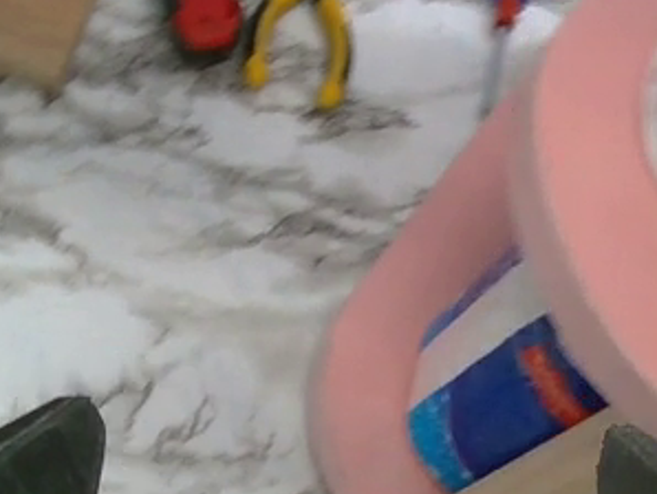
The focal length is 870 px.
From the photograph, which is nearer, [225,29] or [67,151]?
[67,151]

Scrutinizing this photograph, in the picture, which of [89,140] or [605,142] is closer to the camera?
[605,142]

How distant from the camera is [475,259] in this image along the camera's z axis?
404mm

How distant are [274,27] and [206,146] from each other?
9.5 cm

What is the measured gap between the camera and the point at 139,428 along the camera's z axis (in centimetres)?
34.9

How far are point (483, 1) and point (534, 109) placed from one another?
35.7 centimetres

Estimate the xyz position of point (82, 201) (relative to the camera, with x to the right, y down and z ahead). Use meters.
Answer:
(-0.109, -0.019, 0.393)

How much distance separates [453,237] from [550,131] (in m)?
0.182

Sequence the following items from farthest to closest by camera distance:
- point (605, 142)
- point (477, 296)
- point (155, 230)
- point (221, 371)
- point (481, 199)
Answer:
point (481, 199)
point (155, 230)
point (221, 371)
point (477, 296)
point (605, 142)

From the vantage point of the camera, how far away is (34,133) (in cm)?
40.2

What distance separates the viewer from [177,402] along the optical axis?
1.182 ft

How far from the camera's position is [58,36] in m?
0.418

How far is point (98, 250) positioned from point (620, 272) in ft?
0.796

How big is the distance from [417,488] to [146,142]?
0.206 m

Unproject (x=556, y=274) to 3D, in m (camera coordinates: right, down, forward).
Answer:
(0.057, 0.007, 0.212)

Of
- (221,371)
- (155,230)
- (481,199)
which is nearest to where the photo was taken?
(221,371)

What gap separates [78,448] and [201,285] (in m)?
0.255

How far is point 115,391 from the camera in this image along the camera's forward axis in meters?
0.354

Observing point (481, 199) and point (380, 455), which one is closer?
point (380, 455)

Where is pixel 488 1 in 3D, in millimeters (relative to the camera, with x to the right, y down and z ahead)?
(103, -157, 567)

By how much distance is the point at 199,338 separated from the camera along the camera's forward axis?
1.243 feet

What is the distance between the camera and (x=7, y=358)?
346 mm

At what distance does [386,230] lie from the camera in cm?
44.5
